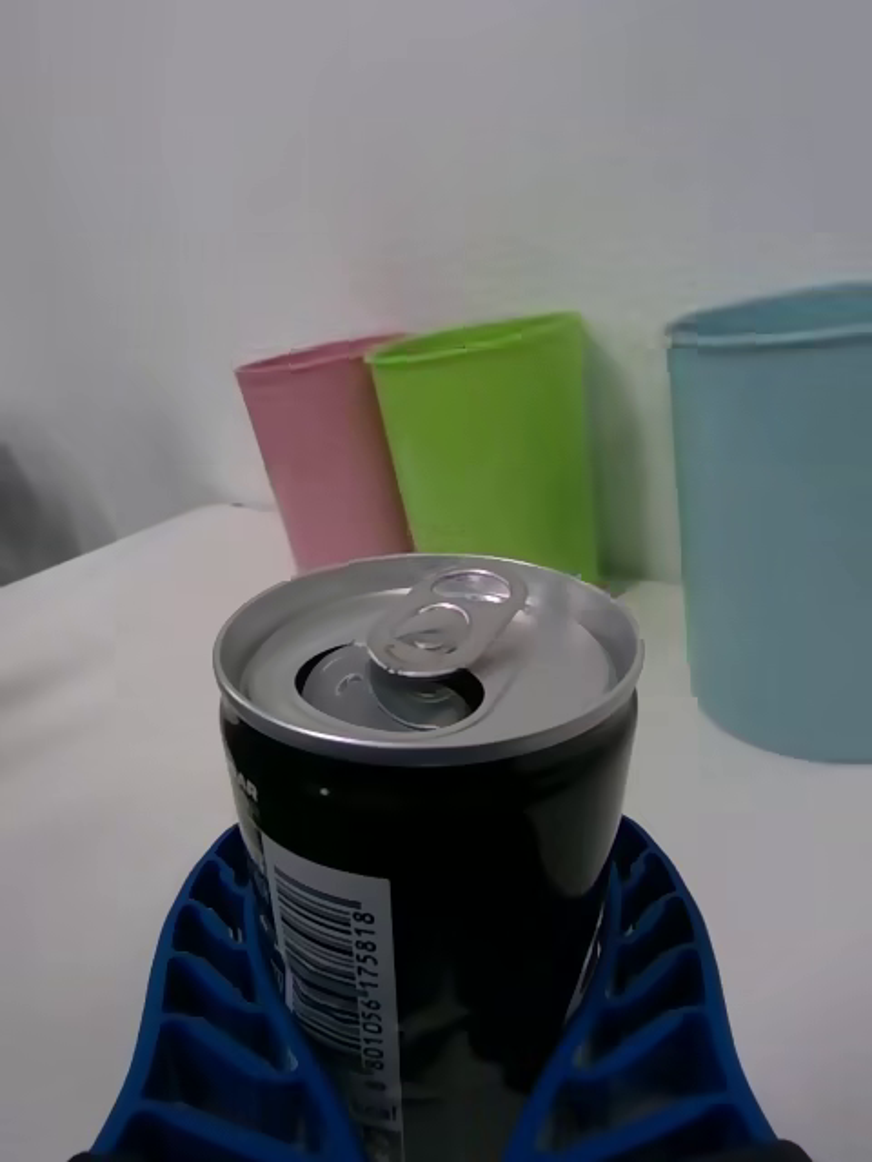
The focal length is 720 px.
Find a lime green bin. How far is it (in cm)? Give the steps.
Pixel: (489, 438)
Edges: (395, 457), (587, 447)
Apparent size = √((587 − 395)² + (457 − 447)²) = 192 px
Actual size ≈ 14.0 cm
Depth = focal length × actual size / apparent size = 720 × 14.0 / 192 = 52.5 cm
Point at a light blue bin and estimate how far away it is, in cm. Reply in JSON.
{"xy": [772, 429], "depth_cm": 30.7}
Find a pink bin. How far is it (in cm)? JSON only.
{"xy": [322, 442], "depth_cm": 57.6}
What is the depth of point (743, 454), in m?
0.323
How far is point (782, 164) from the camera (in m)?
0.414
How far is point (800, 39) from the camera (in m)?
0.386
